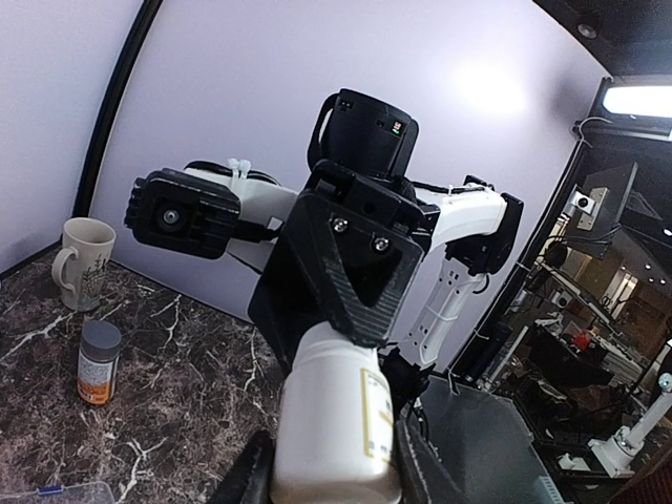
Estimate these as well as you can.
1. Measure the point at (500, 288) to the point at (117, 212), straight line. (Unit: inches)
Approx. 36.8 inches.
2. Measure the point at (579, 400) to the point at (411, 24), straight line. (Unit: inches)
Approx. 140.4 inches.
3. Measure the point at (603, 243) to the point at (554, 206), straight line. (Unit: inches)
Approx. 7.2 inches.
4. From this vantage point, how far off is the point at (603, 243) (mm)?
Approx. 582 millimetres.
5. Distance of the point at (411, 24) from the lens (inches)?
Approx. 24.2 inches.
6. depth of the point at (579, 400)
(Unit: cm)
Approx. 266.0 centimetres.
